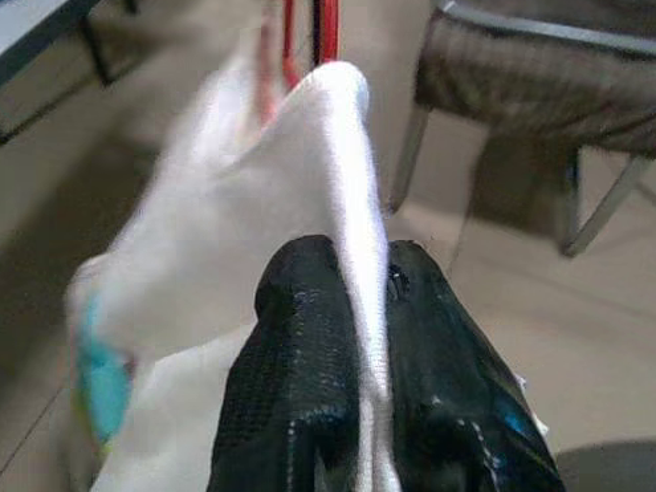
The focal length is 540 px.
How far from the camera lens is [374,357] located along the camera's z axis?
0.218 ft

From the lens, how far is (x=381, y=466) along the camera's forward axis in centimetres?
6.4

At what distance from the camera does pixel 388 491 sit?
6.3 cm

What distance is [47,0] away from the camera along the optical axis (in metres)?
0.335

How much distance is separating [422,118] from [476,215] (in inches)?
12.53

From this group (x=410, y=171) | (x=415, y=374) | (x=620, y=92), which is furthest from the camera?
(x=410, y=171)

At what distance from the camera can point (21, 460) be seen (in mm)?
864

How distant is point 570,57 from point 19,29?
77.8cm

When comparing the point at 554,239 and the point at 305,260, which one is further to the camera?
the point at 554,239

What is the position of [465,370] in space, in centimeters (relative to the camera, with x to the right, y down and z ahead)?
(1.6, 1.4, 6.2)

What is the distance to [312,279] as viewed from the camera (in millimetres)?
72

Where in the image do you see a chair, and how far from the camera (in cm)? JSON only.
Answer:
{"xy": [569, 48], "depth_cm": 83.1}

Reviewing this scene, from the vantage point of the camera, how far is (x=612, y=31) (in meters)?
0.841

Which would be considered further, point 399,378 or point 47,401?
point 47,401

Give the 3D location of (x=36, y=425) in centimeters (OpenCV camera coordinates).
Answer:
(-48.8, 29.9, 88.9)

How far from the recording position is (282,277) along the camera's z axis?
0.239 ft
